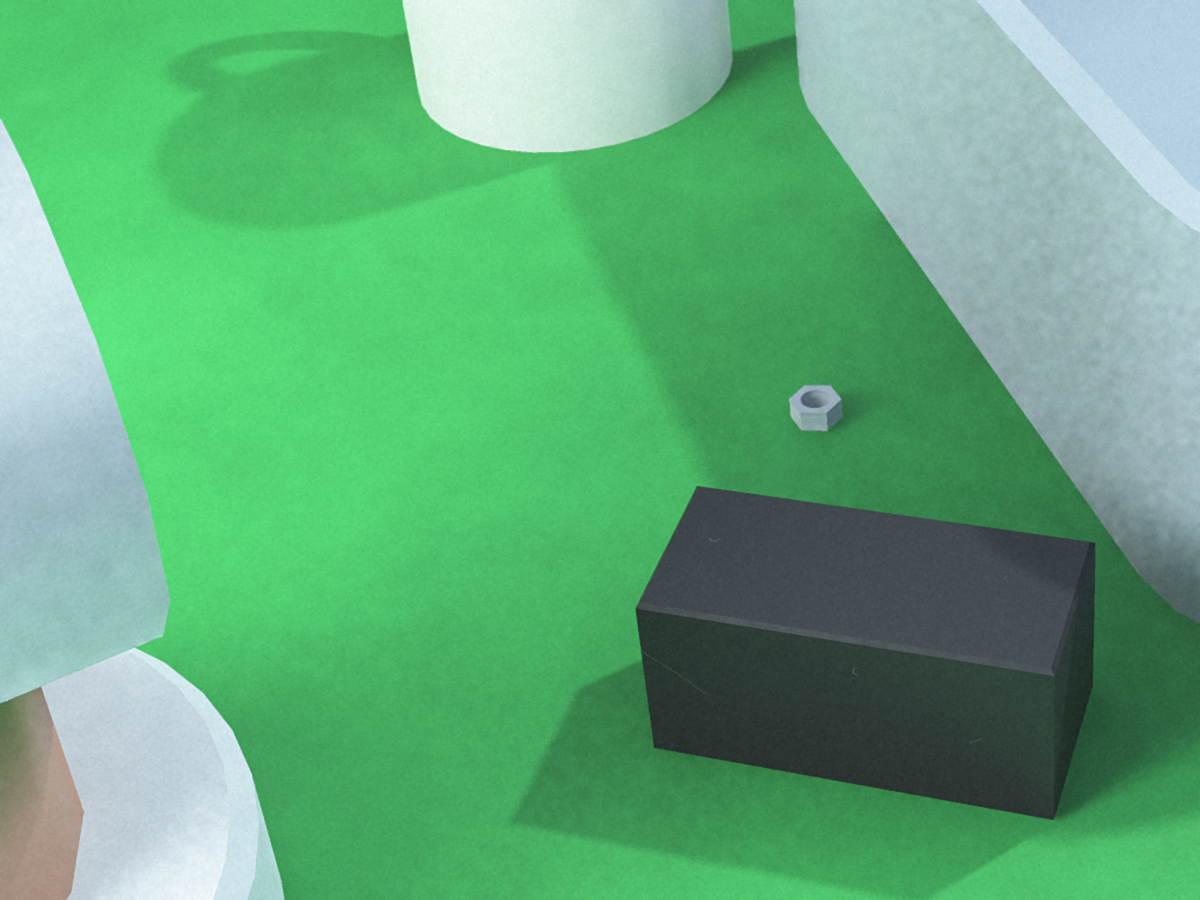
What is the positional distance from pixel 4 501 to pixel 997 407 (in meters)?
0.262

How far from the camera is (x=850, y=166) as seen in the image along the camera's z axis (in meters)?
0.605

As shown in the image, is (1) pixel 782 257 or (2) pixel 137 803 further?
(1) pixel 782 257

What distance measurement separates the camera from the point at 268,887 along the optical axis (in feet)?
1.343

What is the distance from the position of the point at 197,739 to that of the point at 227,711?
5.6 cm

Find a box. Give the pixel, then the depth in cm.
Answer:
(871,648), 41.9 cm

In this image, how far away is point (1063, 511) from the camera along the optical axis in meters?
0.495

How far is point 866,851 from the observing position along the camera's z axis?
1.409ft

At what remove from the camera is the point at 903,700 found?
424mm

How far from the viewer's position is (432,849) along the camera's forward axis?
17.37 inches

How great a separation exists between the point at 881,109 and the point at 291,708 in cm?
20.2

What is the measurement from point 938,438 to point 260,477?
0.478ft

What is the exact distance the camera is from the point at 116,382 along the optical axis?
0.567 metres

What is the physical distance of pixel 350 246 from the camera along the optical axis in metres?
0.602

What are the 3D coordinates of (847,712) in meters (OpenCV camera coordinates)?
(0.043, 0.046, 0.430)

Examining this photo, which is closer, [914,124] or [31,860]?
[31,860]

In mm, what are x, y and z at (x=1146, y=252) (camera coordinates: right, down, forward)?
(96, -35, 433)
